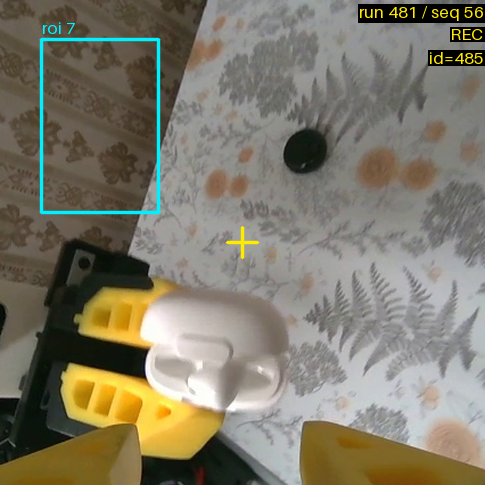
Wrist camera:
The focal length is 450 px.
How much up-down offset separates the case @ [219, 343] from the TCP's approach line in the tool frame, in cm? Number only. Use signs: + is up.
0.1
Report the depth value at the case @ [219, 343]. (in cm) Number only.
12.5
